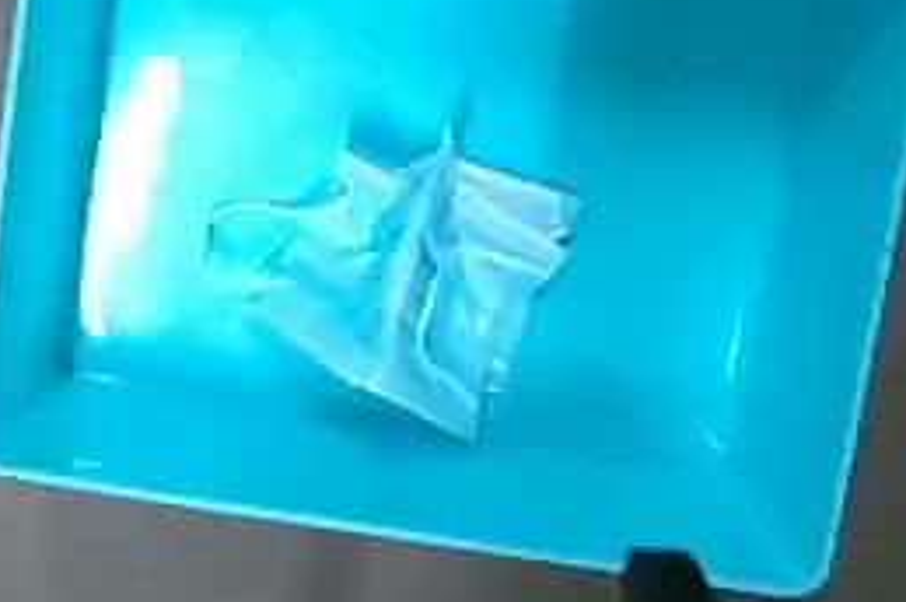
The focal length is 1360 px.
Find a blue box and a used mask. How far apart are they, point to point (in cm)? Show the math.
Blue box: pixel (50, 148), depth ≈ 53.7 cm
Used mask: pixel (397, 260), depth ≈ 53.4 cm
Offset in the image plane ≈ 14.3 cm
Depth offset = 53.7 - 53.4 = 0.3 cm
Straight-line distance = √(offset in the image plane² + depth offset²) = √(14.3² + 0.3²) = 14.3 cm
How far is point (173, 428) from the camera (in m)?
0.56
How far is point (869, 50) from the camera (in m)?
0.52
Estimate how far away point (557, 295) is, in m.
0.59
